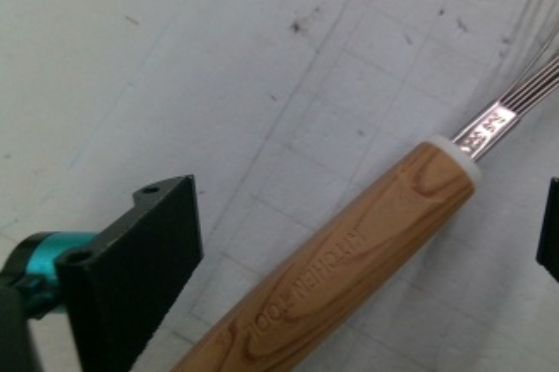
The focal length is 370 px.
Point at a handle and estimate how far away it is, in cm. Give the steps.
Pixel: (312, 290)
Opposite edges: (300, 248), (354, 307)
Size in the image = √((354 - 300)² + (307 - 248)²) = 80 px
Actual size ≈ 2.2 cm
Distance = focal length · actual size / size in the image = 370 · 2.2 / 80 = 10.2 cm
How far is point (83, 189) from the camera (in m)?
0.12
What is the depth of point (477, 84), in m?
0.13
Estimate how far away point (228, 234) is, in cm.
11.8
